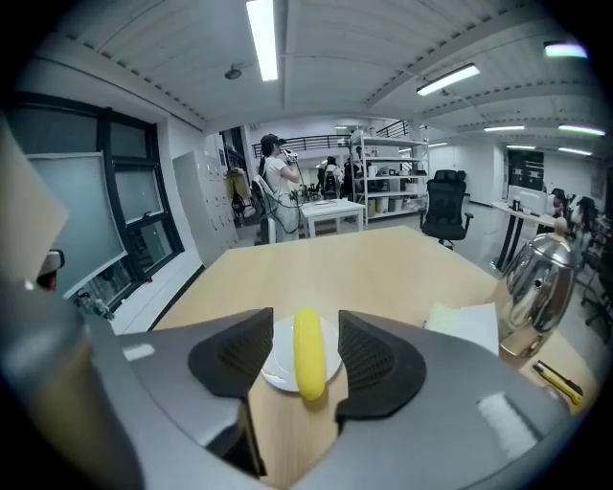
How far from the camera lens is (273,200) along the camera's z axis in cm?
138.9

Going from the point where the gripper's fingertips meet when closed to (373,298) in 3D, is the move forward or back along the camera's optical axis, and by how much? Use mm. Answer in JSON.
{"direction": "forward", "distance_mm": 211}

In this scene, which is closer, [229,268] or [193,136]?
[229,268]

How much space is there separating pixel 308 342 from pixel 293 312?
124 millimetres

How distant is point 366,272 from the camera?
0.416 m

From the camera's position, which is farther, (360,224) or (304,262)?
(360,224)

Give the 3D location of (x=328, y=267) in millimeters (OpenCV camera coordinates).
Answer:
(67, 98, 472)

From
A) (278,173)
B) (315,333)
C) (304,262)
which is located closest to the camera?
(315,333)

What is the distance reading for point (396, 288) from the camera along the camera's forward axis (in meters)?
0.329

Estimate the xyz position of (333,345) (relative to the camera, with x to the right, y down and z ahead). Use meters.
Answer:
(0.045, 0.187, 0.216)

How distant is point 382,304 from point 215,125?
3.918 meters

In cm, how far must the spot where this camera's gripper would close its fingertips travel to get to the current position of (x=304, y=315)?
16.5

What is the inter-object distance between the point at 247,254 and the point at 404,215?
3.778 m

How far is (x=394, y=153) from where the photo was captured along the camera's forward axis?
13.437 ft

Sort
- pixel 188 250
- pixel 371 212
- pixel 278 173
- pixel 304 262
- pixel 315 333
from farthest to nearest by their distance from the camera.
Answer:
pixel 371 212, pixel 188 250, pixel 278 173, pixel 304 262, pixel 315 333

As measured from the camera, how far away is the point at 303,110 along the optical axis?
2434 mm

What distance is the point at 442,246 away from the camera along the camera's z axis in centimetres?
45.6

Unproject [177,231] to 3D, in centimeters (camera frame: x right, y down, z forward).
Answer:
(-207.0, -11.0, 183.4)

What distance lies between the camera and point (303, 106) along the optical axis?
239.3 cm

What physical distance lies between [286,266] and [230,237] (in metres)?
2.416

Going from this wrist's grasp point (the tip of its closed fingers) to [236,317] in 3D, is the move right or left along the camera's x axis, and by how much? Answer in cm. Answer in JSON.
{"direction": "left", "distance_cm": 3.8}

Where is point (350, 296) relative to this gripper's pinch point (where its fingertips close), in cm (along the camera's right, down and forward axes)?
(11.2, 9.2, 23.2)

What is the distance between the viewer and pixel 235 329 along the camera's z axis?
69 mm

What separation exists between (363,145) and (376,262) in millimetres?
2790

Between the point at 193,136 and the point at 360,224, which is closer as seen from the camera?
the point at 360,224

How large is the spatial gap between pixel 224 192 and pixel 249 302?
2753 mm

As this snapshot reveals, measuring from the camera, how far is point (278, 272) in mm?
482
